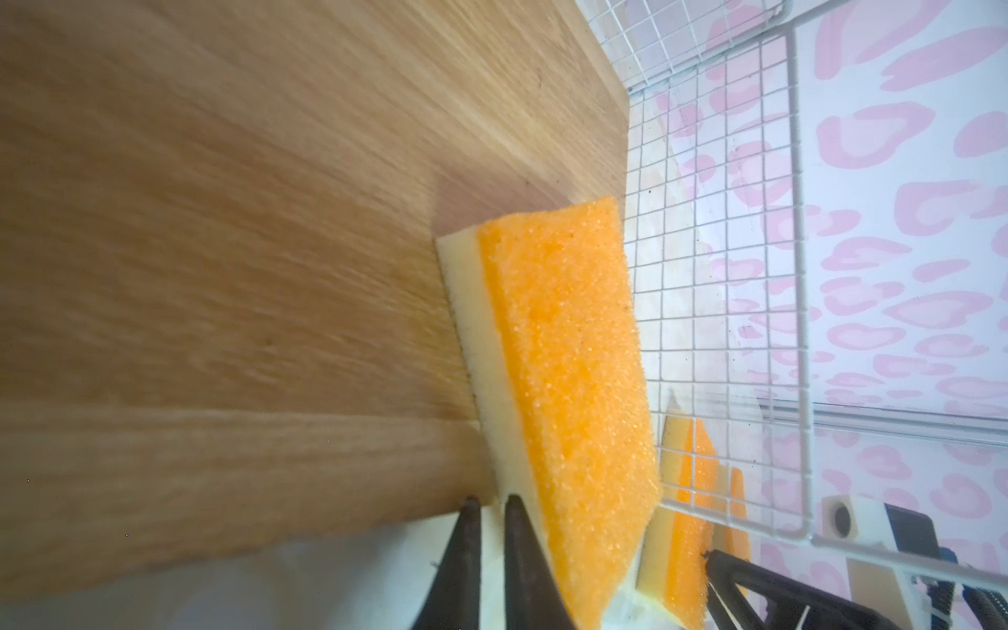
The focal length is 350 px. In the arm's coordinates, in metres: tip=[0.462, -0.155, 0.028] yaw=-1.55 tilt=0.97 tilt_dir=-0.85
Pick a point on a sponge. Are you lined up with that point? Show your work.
Sponge: at (537, 279)
Where the gripper would land, going straight down: (476, 514)
Error right in the picture ~ 0.004 m
Error up in the picture ~ 0.059 m
Picture right, in the arm's axes = (cos(yaw), sin(yaw)) = (cos(-1.55), sin(-1.55)) = (0.021, -1.000)
Picture up, in the arm's axes = (-sin(yaw), cos(yaw)) = (1.000, 0.021)
Move = error right * picture right + error up * picture up = 0.004 * (0.021, -1.000) + 0.059 * (1.000, 0.021) = (0.059, -0.003) m
New position = tip + move = (0.462, -0.155) + (0.059, -0.003) = (0.521, -0.158) m
Distance to move = sqrt(0.059**2 + (-0.003)**2) = 0.059 m
Lined up (within 0.02 m)? 0.059 >= 0.02, so no
